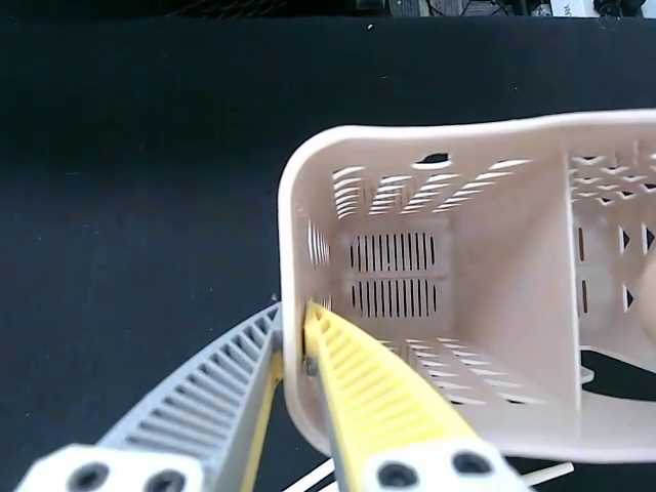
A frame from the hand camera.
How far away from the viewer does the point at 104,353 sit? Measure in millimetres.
241 mm
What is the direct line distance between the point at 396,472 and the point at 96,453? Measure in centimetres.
4.8 cm
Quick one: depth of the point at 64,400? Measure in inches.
9.4 in
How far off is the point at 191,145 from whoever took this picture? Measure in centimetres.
25.7 cm
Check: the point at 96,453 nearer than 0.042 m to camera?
No
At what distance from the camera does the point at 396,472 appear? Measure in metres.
0.073 m
